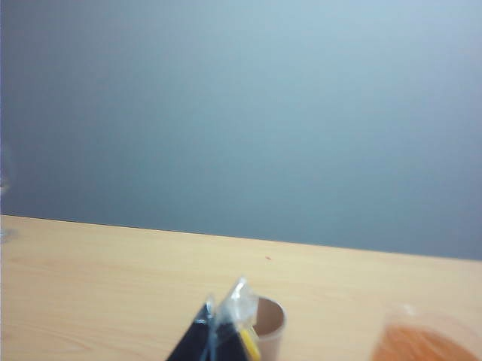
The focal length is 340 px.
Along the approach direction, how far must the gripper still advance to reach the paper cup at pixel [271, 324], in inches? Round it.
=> 9 inches.
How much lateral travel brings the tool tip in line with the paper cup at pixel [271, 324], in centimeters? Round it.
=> 4 centimeters right.
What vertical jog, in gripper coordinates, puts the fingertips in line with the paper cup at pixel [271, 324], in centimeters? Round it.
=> 28 centimeters down.
